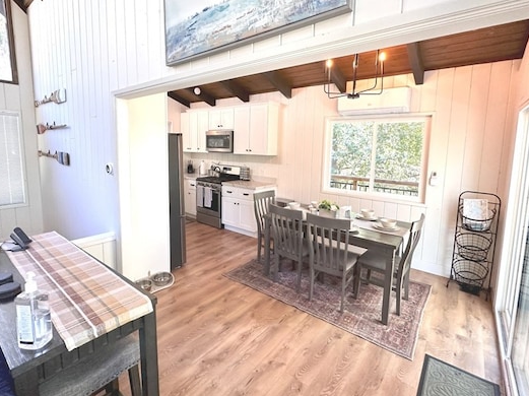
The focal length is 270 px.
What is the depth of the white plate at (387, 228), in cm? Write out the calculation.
Opposite edges: (373, 228), (400, 228)
Actual size ≈ 27.5 cm
Size in pixels = 400 - 373 = 27 px
Depth = focal length * actual size / size in pixels = 270 * 27.5 / 27 = 275.0 cm
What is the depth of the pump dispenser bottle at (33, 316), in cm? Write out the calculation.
Opposite edges: (31, 272), (35, 350)
Actual size ≈ 27.7 cm
Size in pixels = sqrt((35 - 31)^2 + (350 - 272)^2) = 78 px
Depth = focal length * actual size / size in pixels = 270 * 27.7 / 78 = 95.9 cm
